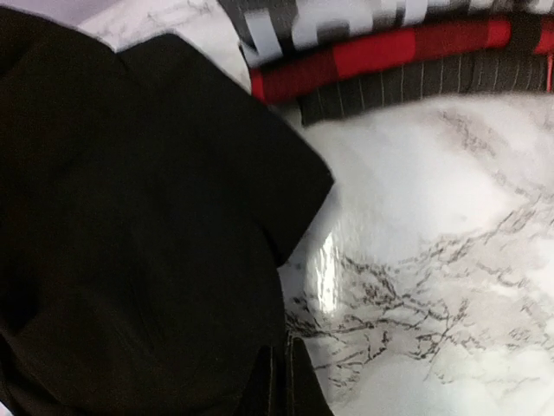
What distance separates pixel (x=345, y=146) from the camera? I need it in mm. 160 mm.
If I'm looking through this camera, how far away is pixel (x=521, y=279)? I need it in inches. 4.4 in.
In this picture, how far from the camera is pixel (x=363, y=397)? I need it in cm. 12.1 cm.
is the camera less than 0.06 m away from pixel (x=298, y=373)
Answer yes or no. No.
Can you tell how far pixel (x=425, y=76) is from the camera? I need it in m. 0.131 m.
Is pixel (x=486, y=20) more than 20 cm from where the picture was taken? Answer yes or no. No.
